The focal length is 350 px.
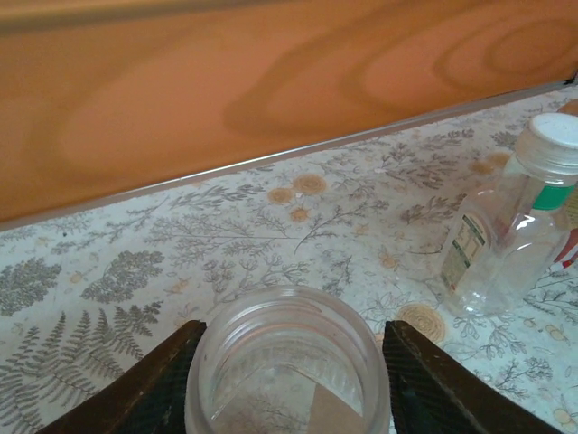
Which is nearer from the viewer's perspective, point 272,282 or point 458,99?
point 272,282

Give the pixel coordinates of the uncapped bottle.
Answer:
(287,363)

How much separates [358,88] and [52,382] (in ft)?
1.56

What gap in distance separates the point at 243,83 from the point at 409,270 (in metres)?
0.29

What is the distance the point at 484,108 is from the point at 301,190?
0.37 meters

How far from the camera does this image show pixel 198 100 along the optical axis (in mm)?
417

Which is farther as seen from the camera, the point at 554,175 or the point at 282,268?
the point at 282,268

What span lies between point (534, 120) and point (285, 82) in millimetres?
307

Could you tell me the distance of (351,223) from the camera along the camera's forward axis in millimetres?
374

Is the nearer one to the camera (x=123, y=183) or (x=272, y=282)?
(x=272, y=282)

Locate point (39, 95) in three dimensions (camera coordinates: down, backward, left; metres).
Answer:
(-0.120, -0.346, 0.249)

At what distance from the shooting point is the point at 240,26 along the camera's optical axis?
0.38 m

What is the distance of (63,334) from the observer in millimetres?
282

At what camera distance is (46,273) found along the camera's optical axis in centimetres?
32.7

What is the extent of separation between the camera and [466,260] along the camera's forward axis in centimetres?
26.2

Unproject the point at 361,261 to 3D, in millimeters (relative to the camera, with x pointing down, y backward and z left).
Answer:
(43, -336, -69)

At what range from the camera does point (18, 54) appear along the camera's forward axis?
0.32m

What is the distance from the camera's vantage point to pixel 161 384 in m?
0.07
